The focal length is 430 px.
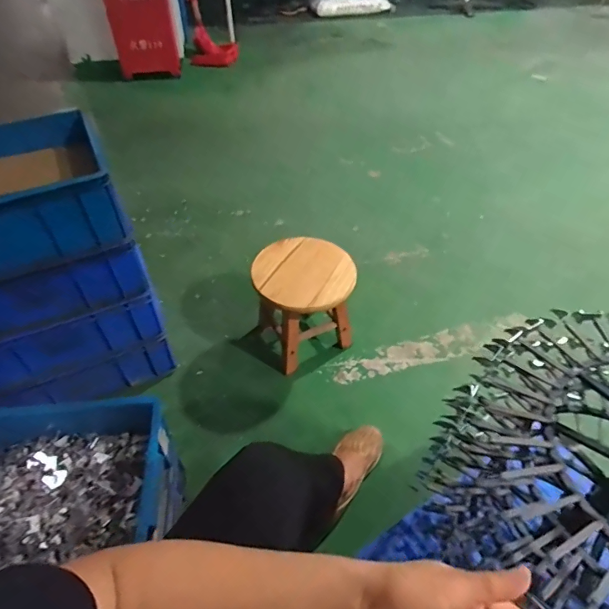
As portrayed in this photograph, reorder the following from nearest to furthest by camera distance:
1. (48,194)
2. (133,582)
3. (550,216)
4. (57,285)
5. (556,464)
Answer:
1. (133,582)
2. (556,464)
3. (48,194)
4. (57,285)
5. (550,216)

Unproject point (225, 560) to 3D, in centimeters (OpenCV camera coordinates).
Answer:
(-6.5, 21.0, 35.6)

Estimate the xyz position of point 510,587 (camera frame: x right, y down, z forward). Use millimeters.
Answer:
(145, 199, 305)

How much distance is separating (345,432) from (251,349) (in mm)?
368

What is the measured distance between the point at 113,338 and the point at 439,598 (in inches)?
33.01

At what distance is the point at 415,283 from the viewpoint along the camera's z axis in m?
1.337

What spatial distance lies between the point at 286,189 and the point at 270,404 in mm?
876

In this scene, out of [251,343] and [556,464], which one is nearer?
[556,464]

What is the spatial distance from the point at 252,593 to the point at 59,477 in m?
0.513

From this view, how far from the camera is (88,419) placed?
2.463 ft

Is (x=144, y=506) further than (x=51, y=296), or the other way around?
(x=51, y=296)

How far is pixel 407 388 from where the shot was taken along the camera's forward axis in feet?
3.389

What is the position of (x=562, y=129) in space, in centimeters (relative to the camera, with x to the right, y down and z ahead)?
(101.3, -68.8, 170.9)

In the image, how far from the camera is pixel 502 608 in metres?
0.325

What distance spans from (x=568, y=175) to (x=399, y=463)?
1.380 m

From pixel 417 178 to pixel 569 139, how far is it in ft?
1.980

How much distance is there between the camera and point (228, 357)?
3.733 ft

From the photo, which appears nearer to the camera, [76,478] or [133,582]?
[133,582]

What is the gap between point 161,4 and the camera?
200.6cm

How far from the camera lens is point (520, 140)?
1740mm

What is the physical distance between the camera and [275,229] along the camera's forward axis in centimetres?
162.0

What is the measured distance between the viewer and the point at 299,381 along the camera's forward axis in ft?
3.613

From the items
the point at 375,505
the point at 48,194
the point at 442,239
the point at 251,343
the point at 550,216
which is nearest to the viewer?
the point at 48,194
